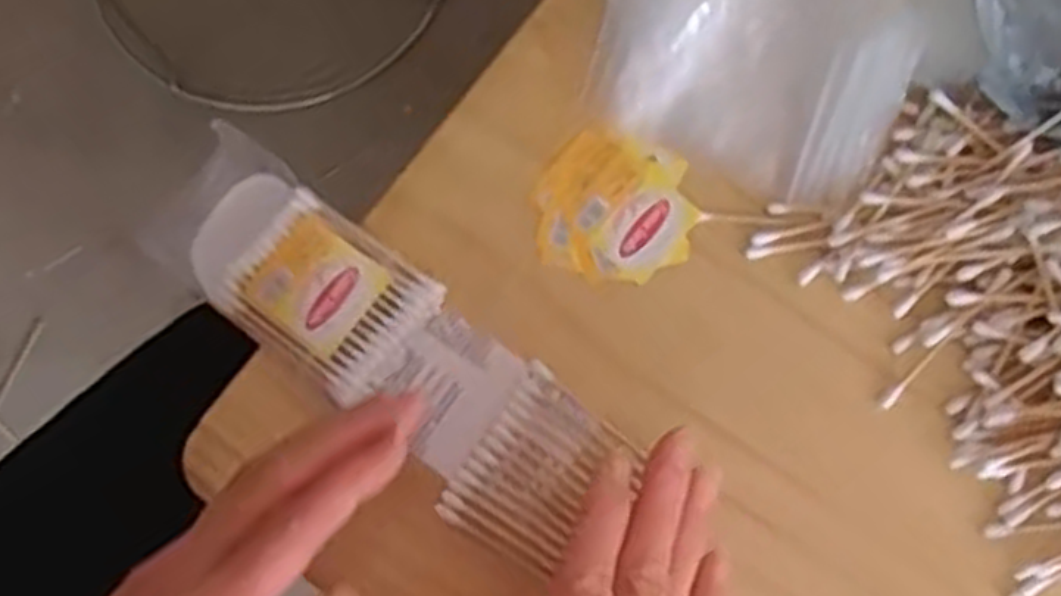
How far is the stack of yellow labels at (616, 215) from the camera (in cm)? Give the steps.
Endpoints: (534, 207), (698, 208)
Actual size ~ 6.8 cm
Size in the image = sqrt((698 - 534)**2 + (208 - 207)**2) = 164 px
Focal length ~ 1120 px
Depth = focal length * actual size / size in the image = 1120 * 6.8 / 164 = 46.4 cm
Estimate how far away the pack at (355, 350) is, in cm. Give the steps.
Endpoints: (176, 196), (578, 514)
Actual size ~ 19.8 cm
Size in the image = sqrt((578 - 176)**2 + (514 - 196)**2) = 513 px
Depth = focal length * actual size / size in the image = 1120 * 19.8 / 513 = 43.2 cm
